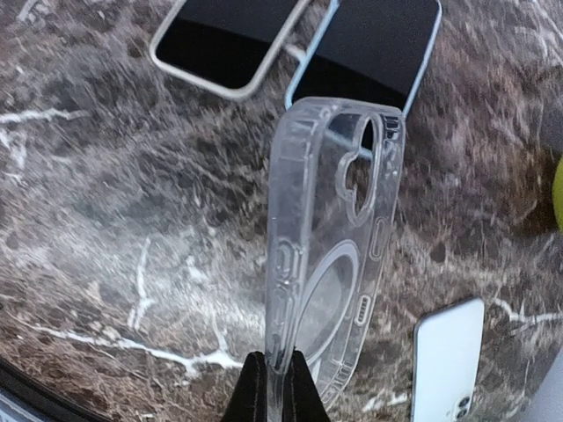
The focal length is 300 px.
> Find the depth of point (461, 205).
20.1 cm.
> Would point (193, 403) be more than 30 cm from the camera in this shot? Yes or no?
No.
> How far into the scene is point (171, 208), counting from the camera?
18.5 cm.
